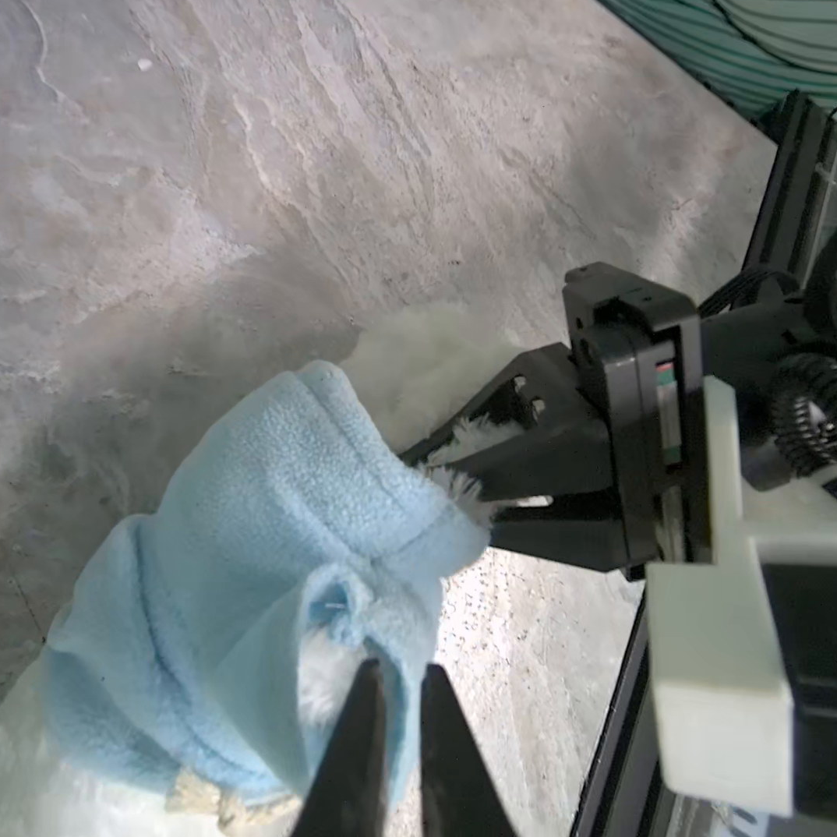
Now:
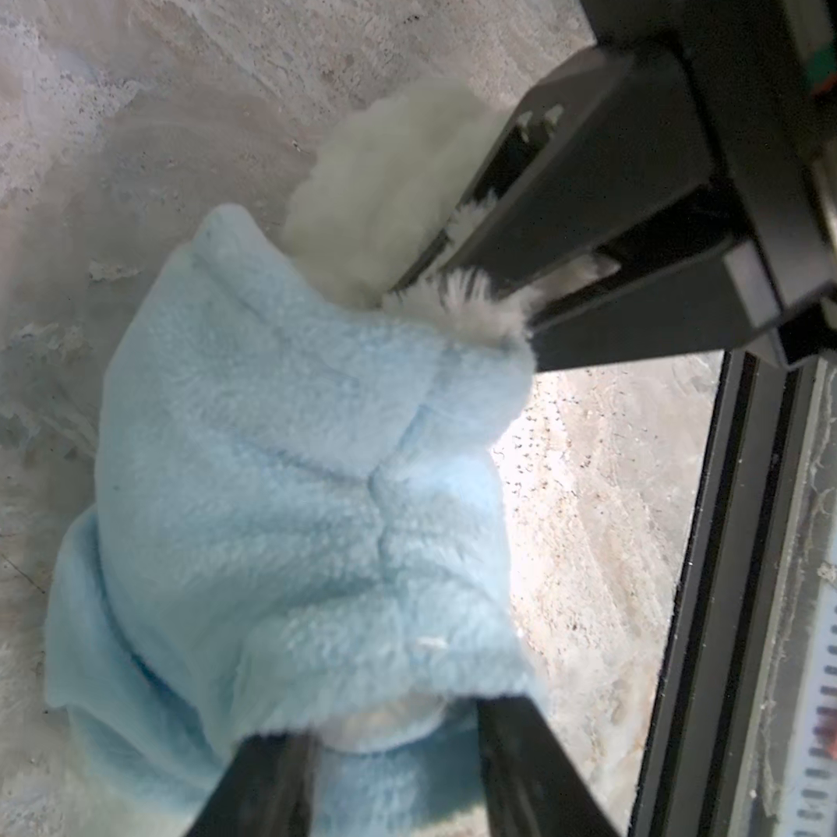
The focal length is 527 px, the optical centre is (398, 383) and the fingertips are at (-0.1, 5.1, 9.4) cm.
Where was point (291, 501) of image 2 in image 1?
[325, 553]
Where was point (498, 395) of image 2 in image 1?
[465, 544]
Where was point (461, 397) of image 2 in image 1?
[446, 536]
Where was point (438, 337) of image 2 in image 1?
[446, 498]
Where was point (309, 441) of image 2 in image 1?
[351, 523]
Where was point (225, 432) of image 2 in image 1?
[299, 496]
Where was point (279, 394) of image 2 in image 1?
[346, 489]
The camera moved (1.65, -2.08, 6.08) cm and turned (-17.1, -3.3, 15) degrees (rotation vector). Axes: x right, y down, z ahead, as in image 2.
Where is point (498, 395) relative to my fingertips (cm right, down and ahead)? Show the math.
Same point in image 1: (465, 544)
Lens distortion: small, but non-square pixels can throw off triangulation
Depth by eye ≈ 9.6 cm
Right of the camera = (x - centre x) · depth / focal length = (498 - 398) · 9.6 / 527 = 1.8 cm
Down from the camera = (y - centre y) · depth / focal length = (395 - 383) · 9.6 / 527 = 0.2 cm
Offset = (right, down, depth) - fingertips = (1.8, 0.2, 9.6) - (-0.1, 5.1, 9.4) = (1.9, -4.9, 0.2) cm
Between the fingers? no
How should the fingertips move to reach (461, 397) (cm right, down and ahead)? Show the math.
Same point in image 1: (446, 536)
Lens distortion: small, but non-square pixels can throw off triangulation
Depth by eye ≈ 9.3 cm
Right of the camera = (x - centre x) · depth / focal length = (461 - 398) · 9.3 / 527 = 1.1 cm
Down from the camera = (y - centre y) · depth / focal length = (397 - 383) · 9.3 / 527 = 0.2 cm
Offset = (right, down, depth) - fingertips = (1.1, 0.2, 9.3) - (-0.1, 5.1, 9.4) = (1.2, -4.9, -0.1) cm
Between the fingers? no
